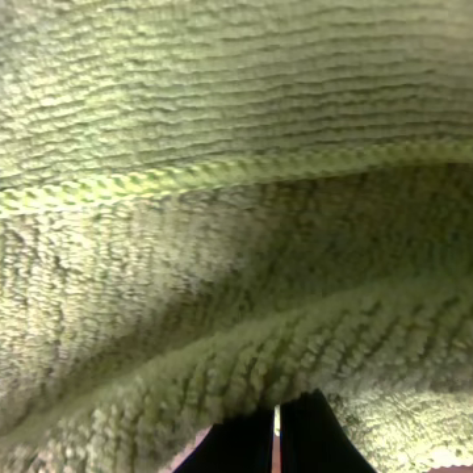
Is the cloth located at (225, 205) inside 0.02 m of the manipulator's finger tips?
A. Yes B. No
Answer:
B
